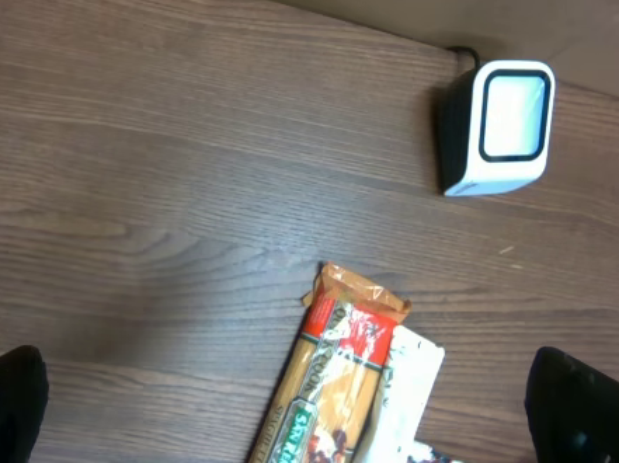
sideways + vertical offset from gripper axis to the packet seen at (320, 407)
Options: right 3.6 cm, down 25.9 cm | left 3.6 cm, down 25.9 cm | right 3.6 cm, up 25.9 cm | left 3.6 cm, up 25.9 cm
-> right 3.6 cm, down 25.9 cm
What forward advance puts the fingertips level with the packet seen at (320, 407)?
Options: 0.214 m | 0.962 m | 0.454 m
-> 0.214 m
